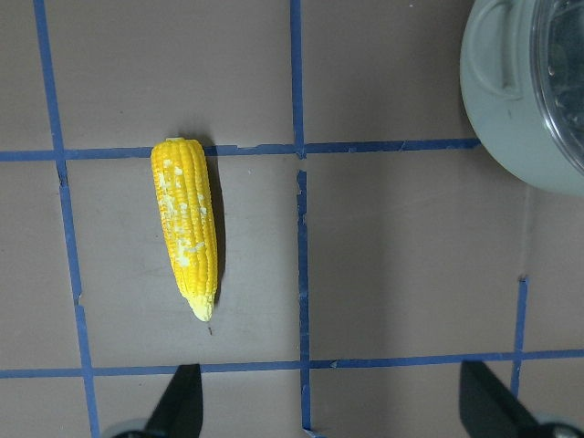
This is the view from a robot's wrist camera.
**Question:** To move the corn farther from the middle of the picture, which way would it have to go, left or right?
**Answer:** left

**Question:** Filling the blank in 'the corn is to the ___ of the lid', which word makes it true, left or right?
**Answer:** left

**Question:** Cropping away the half of the image with the lid, which half would be kept, left or right?
**Answer:** left

